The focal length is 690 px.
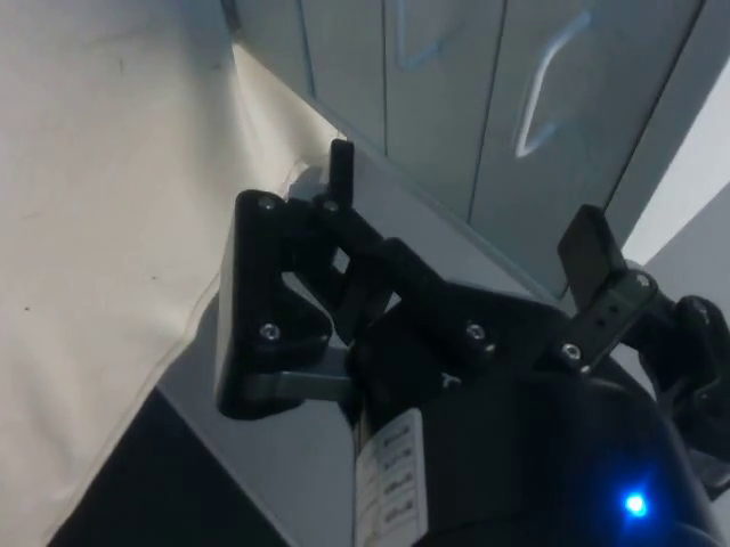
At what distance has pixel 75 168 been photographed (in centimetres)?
52.4

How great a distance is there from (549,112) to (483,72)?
41mm

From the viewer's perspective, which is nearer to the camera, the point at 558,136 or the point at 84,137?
the point at 558,136

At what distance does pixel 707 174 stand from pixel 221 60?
358 millimetres

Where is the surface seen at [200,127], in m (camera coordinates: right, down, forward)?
(-0.139, -0.132, 0.578)

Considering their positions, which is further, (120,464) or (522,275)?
(120,464)

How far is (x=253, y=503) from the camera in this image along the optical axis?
59.40 inches

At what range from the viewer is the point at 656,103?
27.0cm

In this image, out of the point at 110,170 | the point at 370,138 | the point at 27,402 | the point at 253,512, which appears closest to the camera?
the point at 370,138

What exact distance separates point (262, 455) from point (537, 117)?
1280mm

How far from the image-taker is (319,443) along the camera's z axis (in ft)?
4.677

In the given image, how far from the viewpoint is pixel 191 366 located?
5.234 feet

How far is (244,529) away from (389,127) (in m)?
1.248

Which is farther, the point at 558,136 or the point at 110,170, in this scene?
the point at 110,170

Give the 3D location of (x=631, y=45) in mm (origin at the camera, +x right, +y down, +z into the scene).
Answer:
(99, -90, 262)

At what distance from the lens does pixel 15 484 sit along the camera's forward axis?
0.746m

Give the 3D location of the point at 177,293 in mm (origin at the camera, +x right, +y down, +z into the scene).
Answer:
(-200, 8, 731)

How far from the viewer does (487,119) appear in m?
0.362

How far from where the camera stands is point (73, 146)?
0.510m

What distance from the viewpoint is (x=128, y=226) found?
60.9 cm

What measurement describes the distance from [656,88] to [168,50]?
0.365 metres

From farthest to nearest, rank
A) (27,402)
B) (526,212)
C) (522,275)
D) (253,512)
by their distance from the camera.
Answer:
(253,512) > (27,402) > (522,275) > (526,212)

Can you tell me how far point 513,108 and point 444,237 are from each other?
3.243 feet
